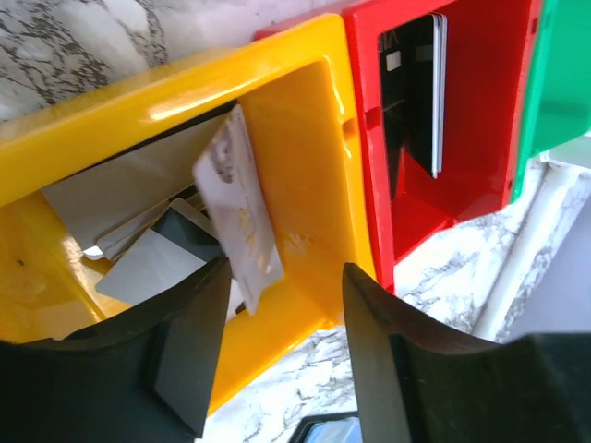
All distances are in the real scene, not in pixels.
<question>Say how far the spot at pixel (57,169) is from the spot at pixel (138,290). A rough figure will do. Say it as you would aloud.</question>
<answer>Eleven centimetres</answer>
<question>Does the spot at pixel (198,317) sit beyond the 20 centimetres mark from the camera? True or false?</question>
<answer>False</answer>
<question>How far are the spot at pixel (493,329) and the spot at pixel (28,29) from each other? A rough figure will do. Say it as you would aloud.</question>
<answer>Sixty-one centimetres</answer>
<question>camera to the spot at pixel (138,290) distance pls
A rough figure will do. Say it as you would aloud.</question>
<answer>Seventeen centimetres</answer>
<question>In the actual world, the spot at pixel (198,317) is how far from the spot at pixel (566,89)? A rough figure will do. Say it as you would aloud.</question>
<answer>Thirty-one centimetres</answer>
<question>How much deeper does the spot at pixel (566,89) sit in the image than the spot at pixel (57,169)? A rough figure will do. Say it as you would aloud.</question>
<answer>Twenty centimetres</answer>
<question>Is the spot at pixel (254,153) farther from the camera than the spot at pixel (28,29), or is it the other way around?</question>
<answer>The spot at pixel (254,153)</answer>
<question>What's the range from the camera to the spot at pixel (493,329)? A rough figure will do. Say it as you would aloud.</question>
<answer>Fifty-four centimetres</answer>
